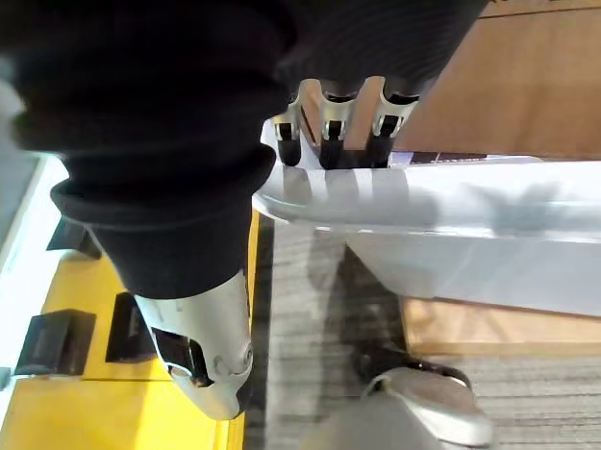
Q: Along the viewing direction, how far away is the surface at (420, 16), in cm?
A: 6.3 cm.
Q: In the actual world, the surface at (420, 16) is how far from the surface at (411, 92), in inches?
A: 1.8 in.
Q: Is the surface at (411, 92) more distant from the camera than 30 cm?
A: Nope.
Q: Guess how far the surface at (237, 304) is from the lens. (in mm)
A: 77 mm.
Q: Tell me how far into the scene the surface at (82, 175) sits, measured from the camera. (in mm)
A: 51 mm.
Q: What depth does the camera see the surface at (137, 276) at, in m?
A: 0.063 m.
